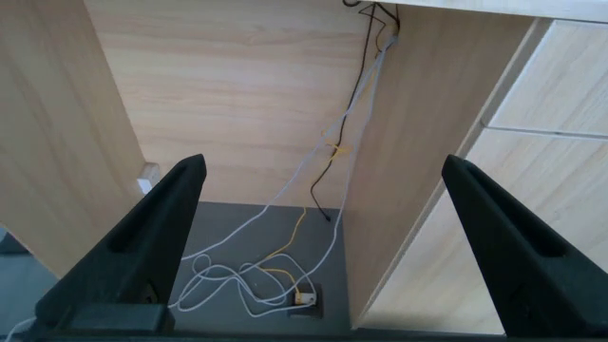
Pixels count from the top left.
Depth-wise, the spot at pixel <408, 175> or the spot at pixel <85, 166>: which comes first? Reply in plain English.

The nearer one is the spot at pixel <408, 175>.

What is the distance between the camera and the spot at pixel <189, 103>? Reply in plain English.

Maybe 967 mm.

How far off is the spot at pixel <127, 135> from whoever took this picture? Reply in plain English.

Close to 1010 mm.

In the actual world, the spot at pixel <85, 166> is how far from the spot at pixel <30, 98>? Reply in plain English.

Looks like 220 mm.

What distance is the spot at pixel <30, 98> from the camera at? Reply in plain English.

That's 665 mm.

